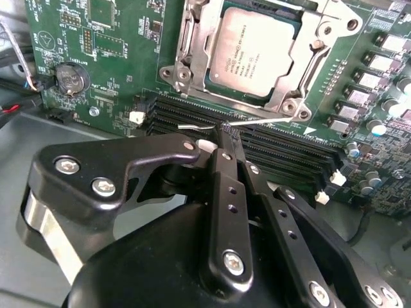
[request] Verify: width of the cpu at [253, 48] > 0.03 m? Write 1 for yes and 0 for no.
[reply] 1
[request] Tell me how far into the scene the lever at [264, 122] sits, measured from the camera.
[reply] 0.175 m
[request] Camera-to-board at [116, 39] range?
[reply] 0.160 m
